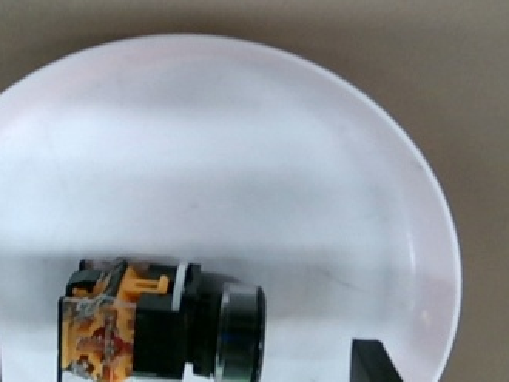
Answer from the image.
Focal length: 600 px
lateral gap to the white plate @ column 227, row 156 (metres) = right by 0.014
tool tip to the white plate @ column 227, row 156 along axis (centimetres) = 4.7
